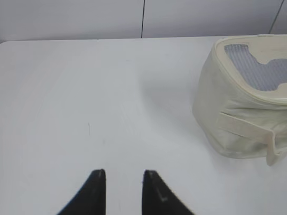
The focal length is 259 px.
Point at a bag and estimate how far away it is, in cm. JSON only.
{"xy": [245, 100], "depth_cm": 35.9}
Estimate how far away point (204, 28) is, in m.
0.75
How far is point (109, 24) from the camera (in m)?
0.72
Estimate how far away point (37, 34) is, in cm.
72.3
